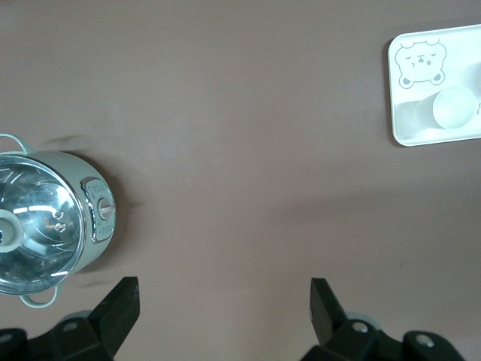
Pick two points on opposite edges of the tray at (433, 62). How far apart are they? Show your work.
True size ≈ 22.3 cm
Opposite edges: (433, 30), (440, 142)
Size in the image = √((440 - 433)² + (142 - 30)²) = 112 px
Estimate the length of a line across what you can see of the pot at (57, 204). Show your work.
True size ≈ 26.3 cm
Opposite edges: (57, 152), (57, 296)
Size in the image = 296 - 152 = 144 px
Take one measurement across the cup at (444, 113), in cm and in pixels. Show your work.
True size ≈ 6.7 cm
Opposite edges: (444, 89), (444, 128)
Size in the image = 128 - 89 = 39 px
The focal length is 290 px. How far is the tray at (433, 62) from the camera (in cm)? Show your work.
Distance from the camera = focal length × true size / size in the image = 290 × 22.3 / 112 = 57.7 cm
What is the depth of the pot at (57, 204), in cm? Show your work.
Distance from the camera = focal length × true size / size in the image = 290 × 26.3 / 144 = 53.0 cm
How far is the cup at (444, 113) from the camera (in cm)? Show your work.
Distance from the camera = focal length × true size / size in the image = 290 × 6.7 / 39 = 49.8 cm
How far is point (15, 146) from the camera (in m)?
0.603
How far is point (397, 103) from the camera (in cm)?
59.2
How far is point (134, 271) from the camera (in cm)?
63.5
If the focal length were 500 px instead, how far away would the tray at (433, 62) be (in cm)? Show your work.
Distance from the camera = focal length × true size / size in the image = 500 × 22.3 / 112 = 99.6 cm
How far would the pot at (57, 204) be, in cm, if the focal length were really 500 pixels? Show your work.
Distance from the camera = focal length × true size / size in the image = 500 × 26.3 / 144 = 91.3 cm
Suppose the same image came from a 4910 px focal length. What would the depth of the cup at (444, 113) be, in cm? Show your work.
Distance from the camera = focal length × true size / size in the image = 4910 × 6.7 / 39 = 843.5 cm
